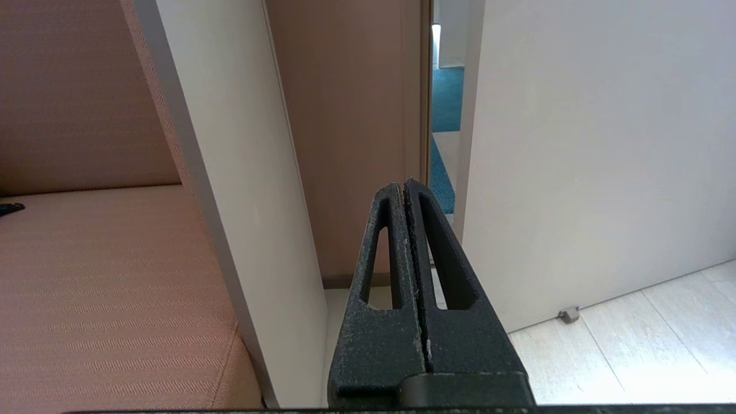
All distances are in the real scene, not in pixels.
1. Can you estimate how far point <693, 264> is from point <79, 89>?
59.7 inches
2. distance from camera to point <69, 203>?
31.4 inches
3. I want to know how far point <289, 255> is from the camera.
27.9 inches
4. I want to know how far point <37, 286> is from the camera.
23.4 inches
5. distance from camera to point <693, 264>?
39.2 inches
